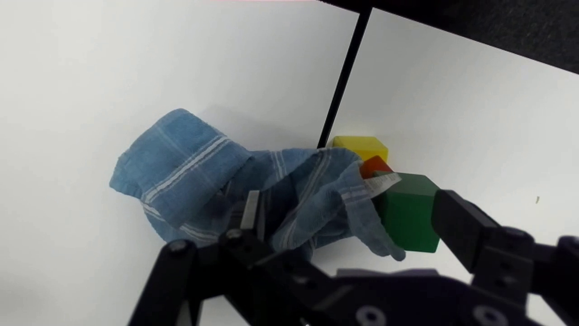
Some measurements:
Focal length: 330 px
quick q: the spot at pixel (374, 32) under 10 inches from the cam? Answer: no
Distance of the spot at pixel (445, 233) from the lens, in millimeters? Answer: 151
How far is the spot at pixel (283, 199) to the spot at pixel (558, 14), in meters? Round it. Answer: 1.37
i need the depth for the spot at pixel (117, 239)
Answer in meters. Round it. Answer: 0.44
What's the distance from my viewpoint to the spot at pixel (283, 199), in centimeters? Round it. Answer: 36
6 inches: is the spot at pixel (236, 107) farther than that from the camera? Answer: yes
